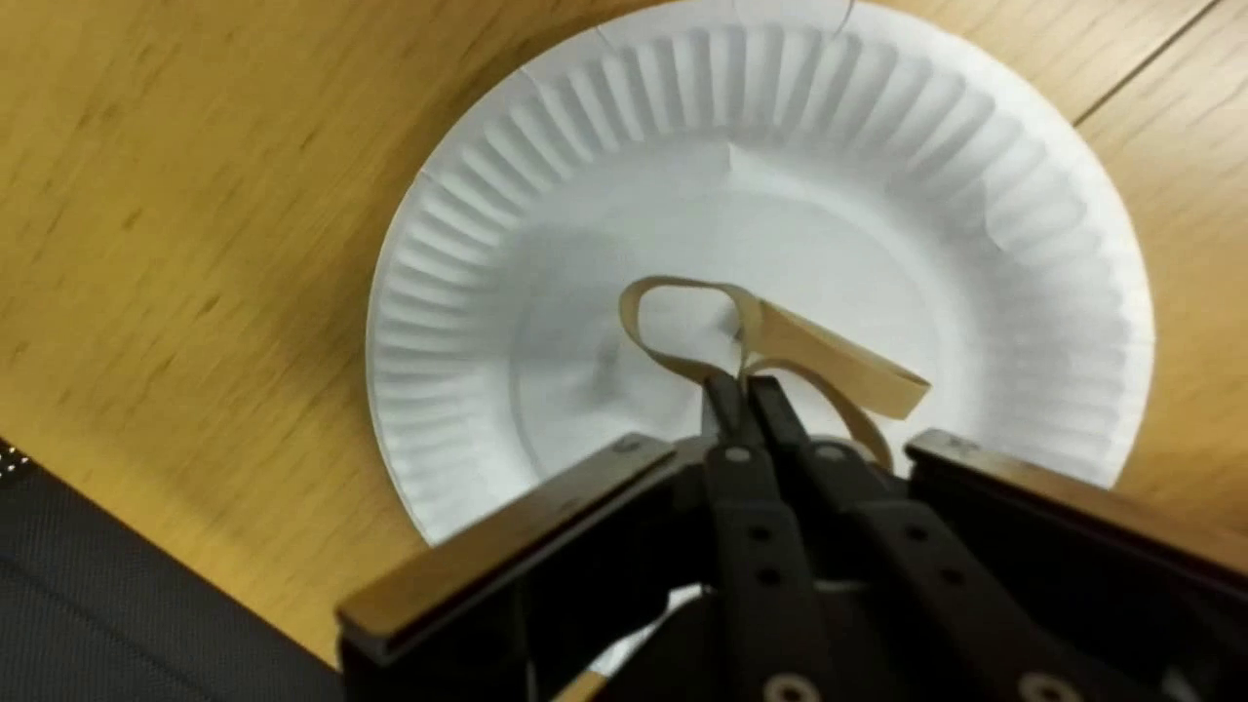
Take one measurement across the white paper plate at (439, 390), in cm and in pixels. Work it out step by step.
True size ≈ 20.7 cm
Edge pixels: (371, 288), (1129, 222)
Apparent size = √((1129 - 371)² + (288 - 222)²) = 761 px
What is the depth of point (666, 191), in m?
0.20
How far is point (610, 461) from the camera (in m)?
0.12
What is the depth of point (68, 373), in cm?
25.5
